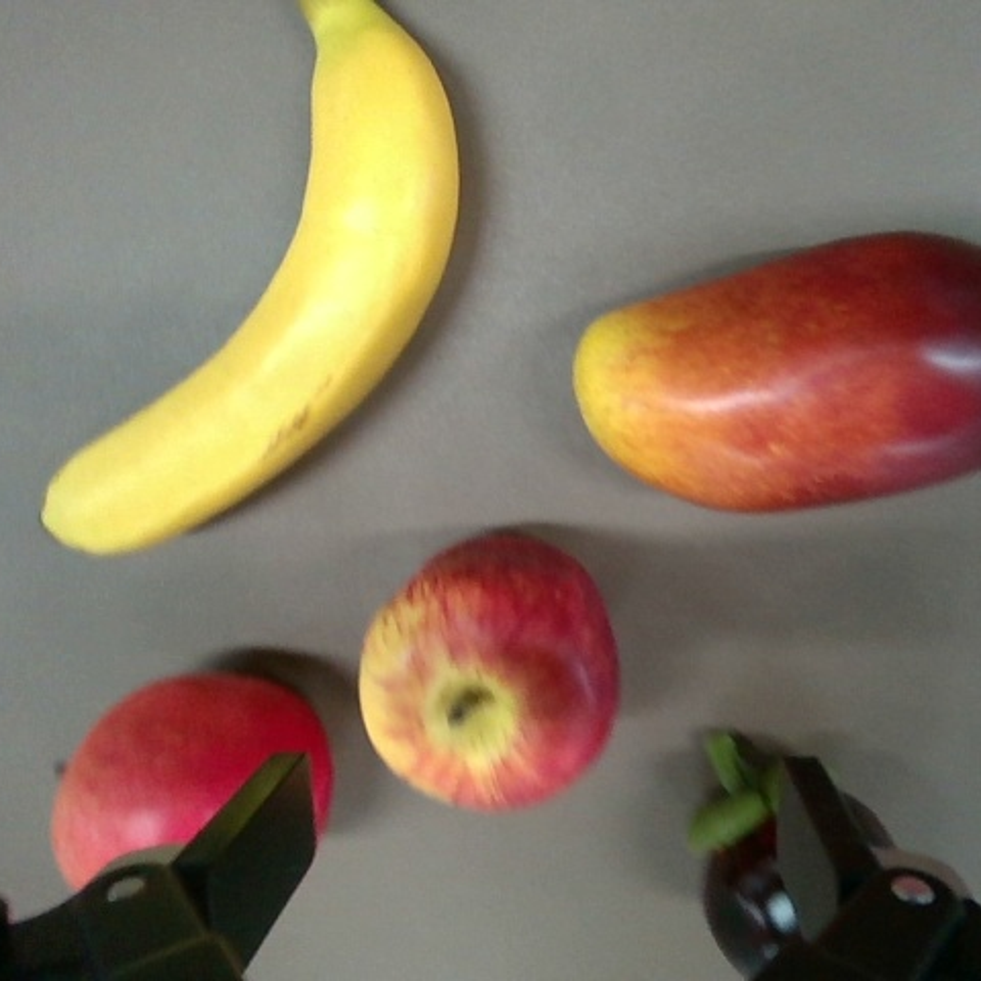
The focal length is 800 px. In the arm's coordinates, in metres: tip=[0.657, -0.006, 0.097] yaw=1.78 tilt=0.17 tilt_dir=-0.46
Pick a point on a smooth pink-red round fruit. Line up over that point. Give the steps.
Smooth pink-red round fruit: at (172, 751)
Spot straight below the gripper: (568, 718)
Offset right in the image ≈ -0.117 m
Offset up in the image ≈ -0.020 m
Image right, in the arm's axes = (cos(yaw), sin(yaw)) = (cos(1.78), sin(1.78)) = (-0.208, 0.978)
Image up, in the arm's axes = (-sin(yaw), cos(yaw)) = (-0.978, -0.208)
Move = offset right × image right + offset up × image up = -0.117 × (-0.208, 0.978) + (-0.020) × (-0.978, -0.208) = (0.044, -0.110) m
Target = tip + move = (0.657, -0.006) + (0.044, -0.110) = (0.701, -0.116) m
Distance to move = √(0.044² + (-0.110)²) = 0.118 m
Lined up before the move (within 0.02 m)? 0.118 ≥ 0.02, so no
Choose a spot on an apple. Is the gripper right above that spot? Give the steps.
Apple: at (491, 673)
Spot straight below the gripper: (568, 718)
Offset right in the image ≈ -0.019 m
Offset up in the image ≈ 0.011 m
Image right, in the arm's axes = (cos(yaw), sin(yaw)) = (cos(1.78), sin(1.78)) = (-0.208, 0.978)
Image up, in the arm's axes = (-sin(yaw), cos(yaw)) = (-0.978, -0.208)
Move = offset right × image right + offset up × image up = -0.019 × (-0.208, 0.978) + 0.011 × (-0.978, -0.208) = (-0.007, -0.021) m
Target = tip + move = (0.657, -0.006) + (-0.007, -0.021) = (0.650, -0.027) m
Distance to move = √((-0.007)² + (-0.021)²) = 0.022 m
Lined up (within 0.02 m)? 0.022 ≥ 0.02, so no
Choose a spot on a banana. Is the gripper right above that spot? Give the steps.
Banana: at (358, 274)
Spot straight below the gripper: (568, 718)
Offset right in the image ≈ -0.053 m
Offset up in the image ≈ 0.109 m
Image right, in the arm's axes = (cos(yaw), sin(yaw)) = (cos(1.78), sin(1.78)) = (-0.208, 0.978)
Image up, in the arm's axes = (-sin(yaw), cos(yaw)) = (-0.978, -0.208)
Move = offset right × image right + offset up × image up = -0.053 × (-0.208, 0.978) + 0.109 × (-0.978, -0.208) = (-0.096, -0.075) m
Target = tip + move = (0.657, -0.006) + (-0.096, -0.075) = (0.561, -0.081) m
Distance to move = √((-0.096)² + (-0.075)²) = 0.122 m
Lined up (within 0.02 m)? 0.122 ≥ 0.02, so no
